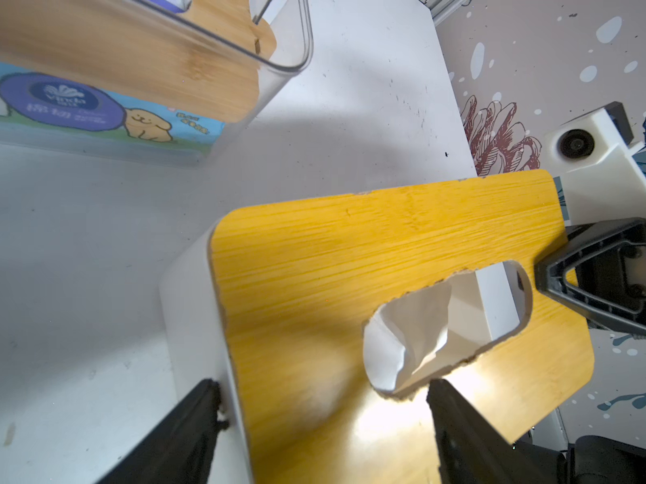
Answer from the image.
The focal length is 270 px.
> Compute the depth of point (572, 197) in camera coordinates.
20.5 centimetres
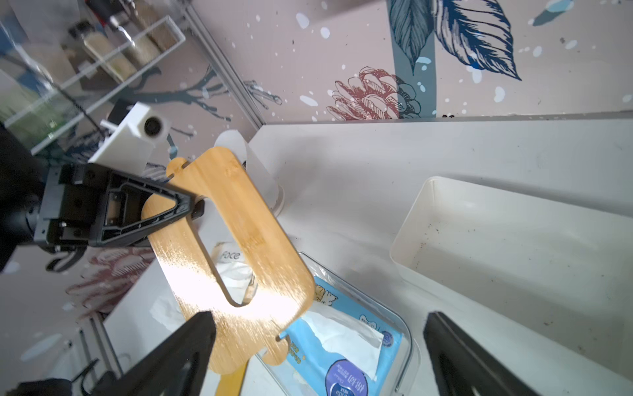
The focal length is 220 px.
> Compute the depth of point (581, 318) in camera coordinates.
23.9 centimetres
